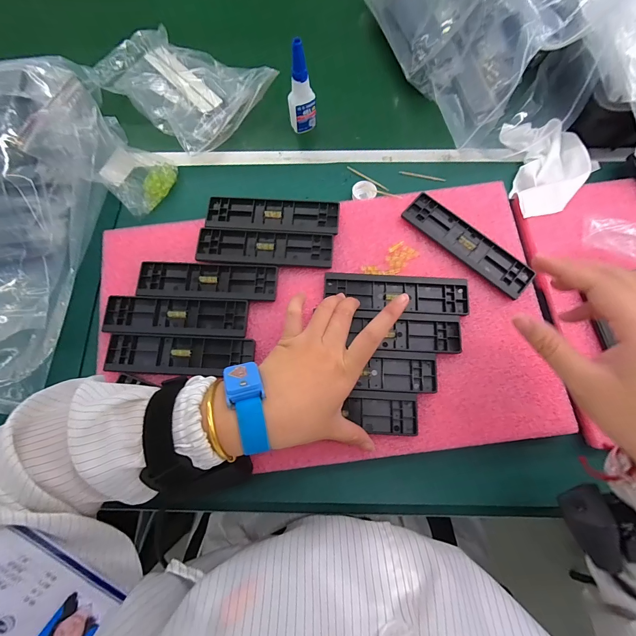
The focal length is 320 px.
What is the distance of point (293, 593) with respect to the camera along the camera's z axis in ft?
0.771

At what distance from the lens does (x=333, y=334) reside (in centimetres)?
28.9

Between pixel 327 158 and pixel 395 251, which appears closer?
pixel 395 251

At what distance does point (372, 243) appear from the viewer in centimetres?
37.6

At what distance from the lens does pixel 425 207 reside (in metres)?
0.380

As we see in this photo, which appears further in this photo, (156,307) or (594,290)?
(156,307)

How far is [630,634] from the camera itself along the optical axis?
24.8 centimetres

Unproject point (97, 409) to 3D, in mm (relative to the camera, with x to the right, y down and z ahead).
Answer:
(-158, 65, 226)

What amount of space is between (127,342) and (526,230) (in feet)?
1.573

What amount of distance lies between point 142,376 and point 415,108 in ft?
1.763

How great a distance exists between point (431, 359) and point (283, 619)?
24.8cm

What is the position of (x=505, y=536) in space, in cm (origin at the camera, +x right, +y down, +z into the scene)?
(33.0, 38.5, 55.7)

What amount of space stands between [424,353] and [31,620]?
341mm

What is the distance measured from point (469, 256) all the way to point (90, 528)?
0.427 meters

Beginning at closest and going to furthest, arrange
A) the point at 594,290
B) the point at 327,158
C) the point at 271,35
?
the point at 594,290, the point at 327,158, the point at 271,35

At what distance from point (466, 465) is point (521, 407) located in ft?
0.277

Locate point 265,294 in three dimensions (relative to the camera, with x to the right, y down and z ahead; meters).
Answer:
(-0.059, -0.027, 0.358)

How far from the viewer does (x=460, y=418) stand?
12.78 inches

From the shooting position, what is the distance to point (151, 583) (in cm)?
23.1

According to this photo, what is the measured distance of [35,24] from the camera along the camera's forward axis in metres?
0.549

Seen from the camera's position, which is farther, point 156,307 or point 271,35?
point 271,35

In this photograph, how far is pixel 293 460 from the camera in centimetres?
31.8

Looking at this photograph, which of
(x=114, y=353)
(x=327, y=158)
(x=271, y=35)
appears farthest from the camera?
(x=271, y=35)
